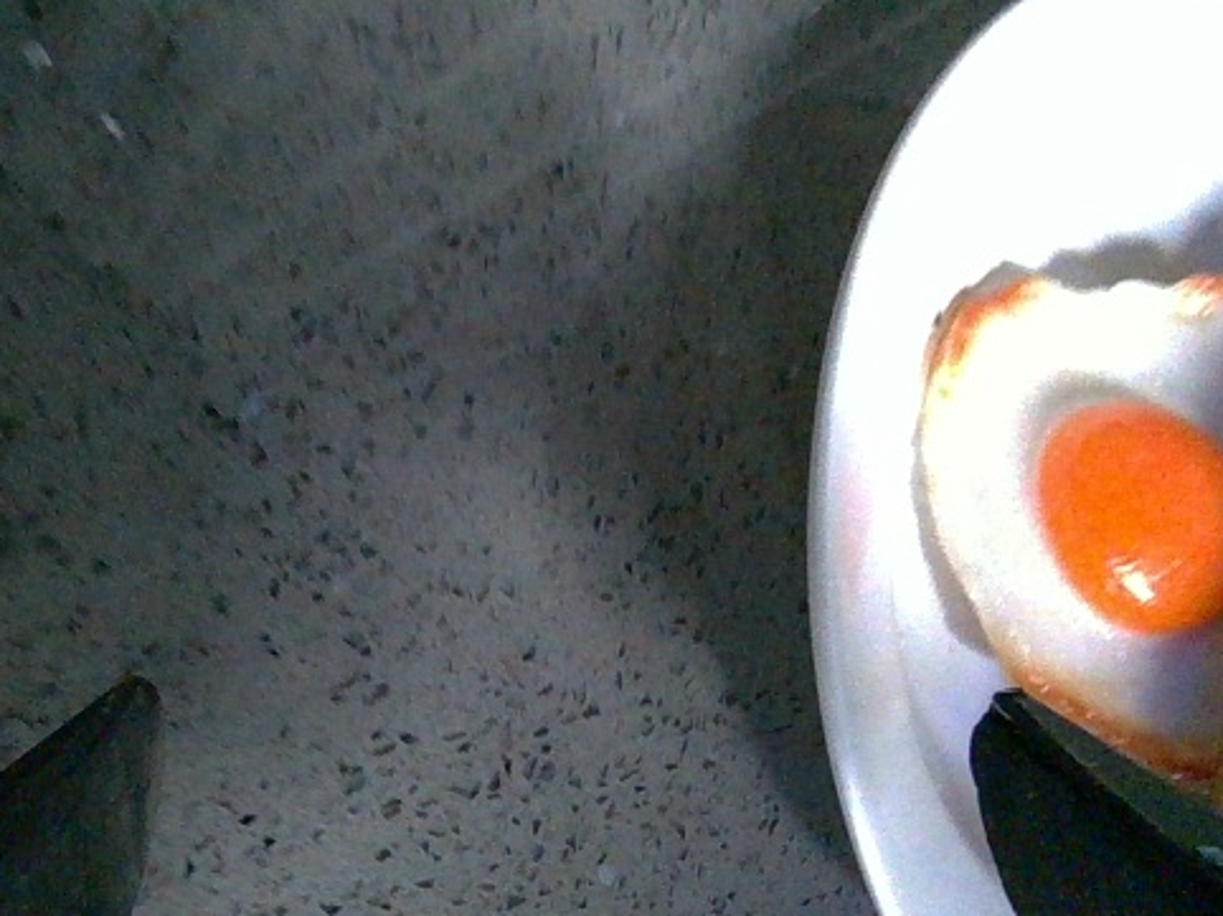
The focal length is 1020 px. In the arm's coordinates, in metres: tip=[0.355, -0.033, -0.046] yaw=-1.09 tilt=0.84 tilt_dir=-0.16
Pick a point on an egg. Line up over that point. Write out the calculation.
Egg: at (1132, 518)
Where the gripper would land: (383, 693)
Gap right in the image ≈ 0.122 m
Gap up in the image ≈ 0.029 m
Image right, in the arm's axes = (cos(yaw), sin(yaw)) = (cos(-1.09), sin(-1.09)) = (0.462, -0.887)
Image up, in the arm's axes = (-sin(yaw), cos(yaw)) = (0.887, 0.462)
Move = gap right * image right + gap up * image up = 0.122 * (0.462, -0.887) + 0.029 * (0.887, 0.462) = (0.082, -0.095) m
New position = tip + move = (0.355, -0.033) + (0.082, -0.095) = (0.437, -0.128) m
Length of the move = sqrt(0.082^2 + (-0.095)^2) = 0.125 m
Lined up before moving (within 0.02 m)? 0.125 >= 0.02, so no
